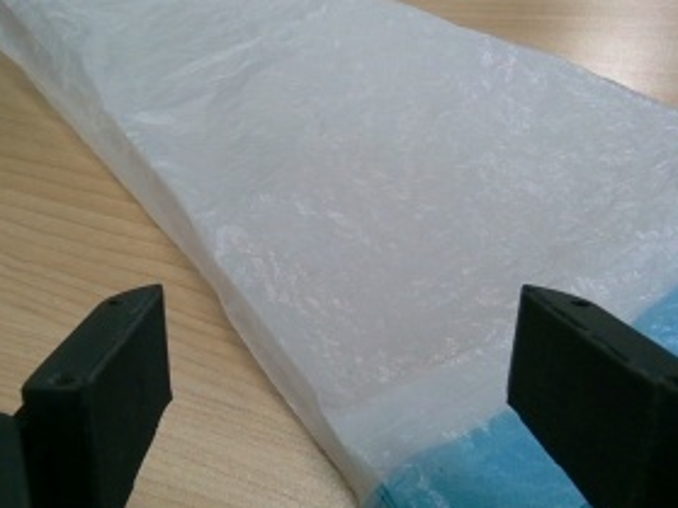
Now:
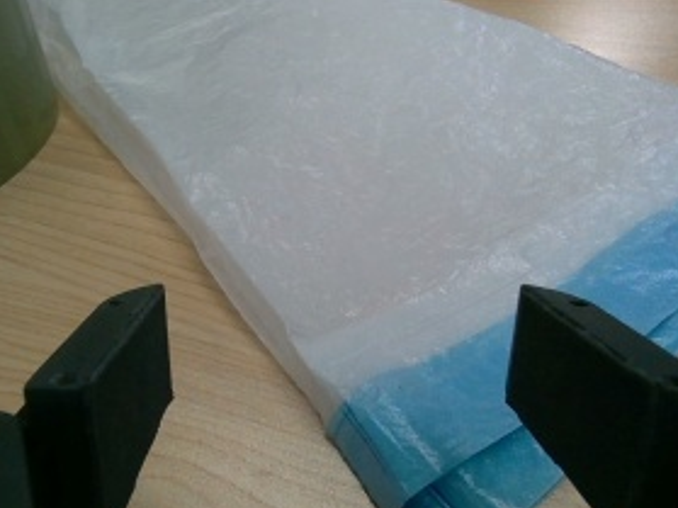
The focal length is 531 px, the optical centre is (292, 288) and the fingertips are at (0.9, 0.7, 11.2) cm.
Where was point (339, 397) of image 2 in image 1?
[375, 479]
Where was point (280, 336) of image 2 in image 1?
[312, 407]
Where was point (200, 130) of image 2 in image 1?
[223, 175]
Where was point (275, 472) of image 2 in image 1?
out of view
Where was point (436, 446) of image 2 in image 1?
out of view
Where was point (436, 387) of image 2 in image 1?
[478, 467]
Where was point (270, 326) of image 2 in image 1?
[301, 395]
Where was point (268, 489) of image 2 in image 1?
out of view
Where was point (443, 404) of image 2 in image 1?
[487, 488]
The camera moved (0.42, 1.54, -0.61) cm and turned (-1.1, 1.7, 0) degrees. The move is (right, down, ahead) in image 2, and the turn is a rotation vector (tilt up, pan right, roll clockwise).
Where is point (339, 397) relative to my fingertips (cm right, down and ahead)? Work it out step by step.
Same point in image 1: (375, 479)
Lens distortion: small
Without the rotation = (375, 479) rotated by (1.1, -1.7, 0) degrees = (358, 467)
Disparity in y = 467 - 397 = 70 px
Pixels from centre = 467 - 288 = 179 px
Depth = (focal length * move down - pixels from centre * move ahead) / disparity = (531 * 1.54 - 179 * (-0.61)) / 70 = (817.74 - (-109.19)) / 70 = 926.93 / 70 = 13.2 cm
Right of the camera = (x - centre x) * depth / focal length = (339 - 292) * 13.2 / 531 = 1.2 cm
Down from the camera = (y - centre y) * depth / focal length = (397 - 288) * 13.2 / 531 = 2.7 cm
From the fingertips = (right, down, depth) - fingertips = (1.2, 2.7, 13.2) - (0.9, 0.7, 11.2) = (0.3, 2.0, 2.0) cm
Would the fingertips close on that exact spot? no
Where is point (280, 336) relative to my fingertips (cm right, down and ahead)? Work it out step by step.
Same point in image 1: (312, 407)
Lens distortion: small
Without the rotation = (312, 407) rotated by (1.1, -1.7, 0) degrees = (296, 396)
Disparity in y = 396 - 336 = 60 px
Pixels from centre = 396 - 288 = 108 px
Depth = (focal length * move down - pixels from centre * move ahead) / disparity = (531 * 1.54 - 108 * (-0.61)) / 60 = (817.74 - (-65.88)) / 60 = 883.62 / 60 = 14.7 cm
Right of the camera = (x - centre x) * depth / focal length = (280 - 292) * 14.7 / 531 = -0.3 cm
Down from the camera = (y - centre y) * depth / focal length = (336 - 288) * 14.7 / 531 = 1.3 cm
From the fingertips = (right, down, depth) - fingertips = (-0.3, 1.3, 14.7) - (0.9, 0.7, 11.2) = (-1.2, 0.6, 3.5) cm
Would the fingertips close on that exact spot? no
